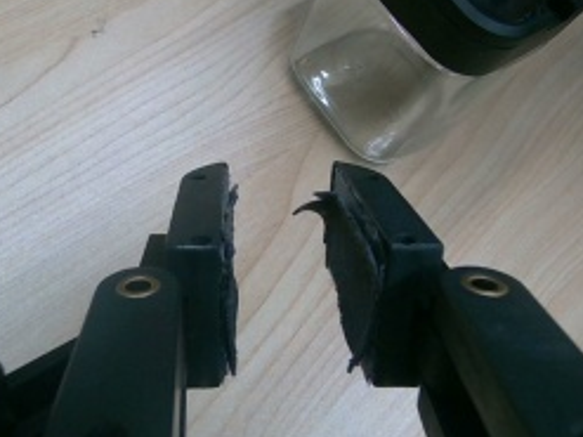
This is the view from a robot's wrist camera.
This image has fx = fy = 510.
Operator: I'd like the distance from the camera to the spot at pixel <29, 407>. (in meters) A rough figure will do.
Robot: 0.06 m
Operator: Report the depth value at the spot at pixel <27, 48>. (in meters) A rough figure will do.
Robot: 0.20 m
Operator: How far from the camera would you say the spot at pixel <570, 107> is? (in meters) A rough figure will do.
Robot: 0.30 m
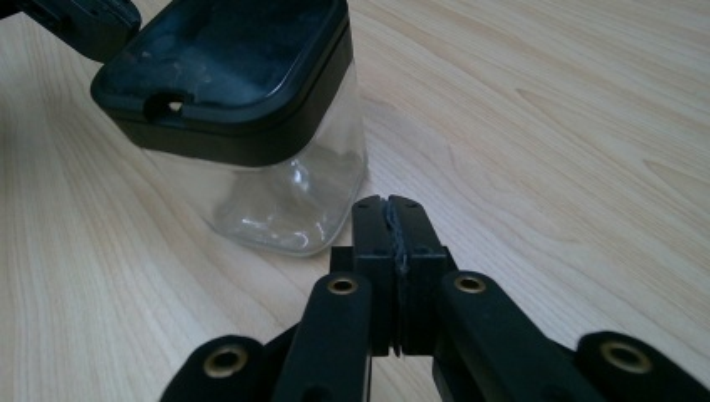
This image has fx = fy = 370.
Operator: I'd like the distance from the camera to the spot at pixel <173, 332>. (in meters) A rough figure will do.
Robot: 0.16 m
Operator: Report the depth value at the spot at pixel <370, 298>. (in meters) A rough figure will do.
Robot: 0.07 m
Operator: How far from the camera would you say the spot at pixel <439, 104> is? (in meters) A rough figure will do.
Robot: 0.22 m
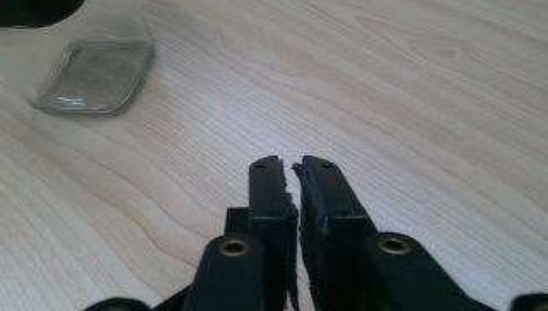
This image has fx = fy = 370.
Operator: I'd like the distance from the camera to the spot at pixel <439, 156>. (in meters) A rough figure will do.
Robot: 0.19 m
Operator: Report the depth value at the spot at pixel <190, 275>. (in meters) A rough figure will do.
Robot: 0.16 m
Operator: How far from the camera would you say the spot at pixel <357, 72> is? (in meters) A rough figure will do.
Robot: 0.22 m
